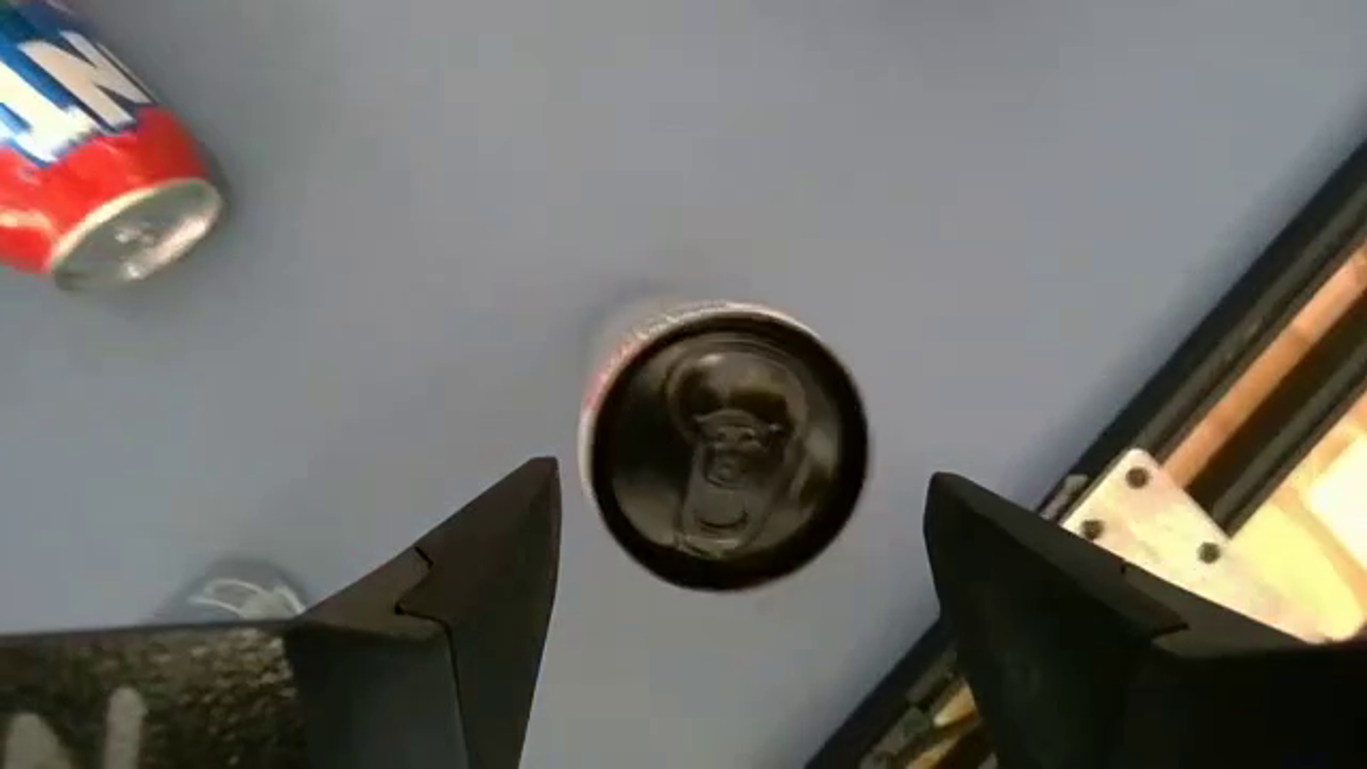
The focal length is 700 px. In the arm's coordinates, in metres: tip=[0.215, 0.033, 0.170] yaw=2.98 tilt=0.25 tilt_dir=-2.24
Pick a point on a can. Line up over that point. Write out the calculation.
Can: pixel (112, 199)
Spot straight below the gripper: (665, 378)
Error right in the image ≈ -0.163 m
Error up in the image ≈ 0.060 m
Image right, in the arm's axes = (cos(yaw), sin(yaw)) = (cos(2.98), sin(2.98)) = (-0.987, 0.161)
Image up, in the arm's axes = (-sin(yaw), cos(yaw)) = (-0.161, -0.987)
Move = error right * image right + error up * image up = -0.163 * (-0.987, 0.161) + 0.060 * (-0.161, -0.987) = (0.151, -0.085) m
Target = tip + move = (0.215, 0.033) + (0.151, -0.085) = (0.366, -0.052) m
Distance to move = sqrt(0.151^2 + (-0.085)^2) = 0.173 m
Lined up before the move (within 0.02 m)? 0.173 >= 0.02, so no
